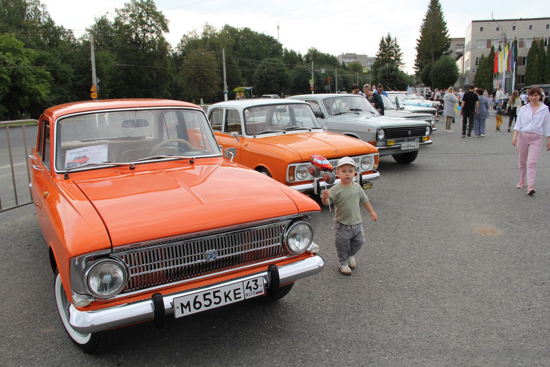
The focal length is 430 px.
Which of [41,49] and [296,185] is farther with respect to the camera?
[41,49]

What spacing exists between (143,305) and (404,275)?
8.87 feet

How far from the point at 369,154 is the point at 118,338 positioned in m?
4.94

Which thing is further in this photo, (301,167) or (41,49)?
(41,49)

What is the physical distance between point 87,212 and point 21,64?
152 feet

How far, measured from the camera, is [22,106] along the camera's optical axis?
4251cm

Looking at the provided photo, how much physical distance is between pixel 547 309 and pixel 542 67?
245ft

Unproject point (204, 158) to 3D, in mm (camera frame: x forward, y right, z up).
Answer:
(4239, -693, 243)

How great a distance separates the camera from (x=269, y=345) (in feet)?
10.3

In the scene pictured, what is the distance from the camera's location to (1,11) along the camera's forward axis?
64.4 metres

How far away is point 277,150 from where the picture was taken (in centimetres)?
646

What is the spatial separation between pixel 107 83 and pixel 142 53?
7109 mm

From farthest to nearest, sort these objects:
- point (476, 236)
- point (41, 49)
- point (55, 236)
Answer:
point (41, 49) > point (476, 236) > point (55, 236)

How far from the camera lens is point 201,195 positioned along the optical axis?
313 centimetres

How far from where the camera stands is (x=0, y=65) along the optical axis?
129ft

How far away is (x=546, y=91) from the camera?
75.5 feet

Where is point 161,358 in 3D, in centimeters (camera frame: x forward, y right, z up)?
(299, -79, -122)

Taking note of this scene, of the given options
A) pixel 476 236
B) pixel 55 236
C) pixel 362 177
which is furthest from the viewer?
pixel 362 177

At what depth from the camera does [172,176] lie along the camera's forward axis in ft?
11.9

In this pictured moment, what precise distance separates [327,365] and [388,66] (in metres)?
73.9

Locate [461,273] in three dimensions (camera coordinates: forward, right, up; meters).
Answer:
(4.31, 1.87, -0.90)

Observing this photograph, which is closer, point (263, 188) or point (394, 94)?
point (263, 188)

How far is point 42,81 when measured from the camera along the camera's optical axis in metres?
44.5
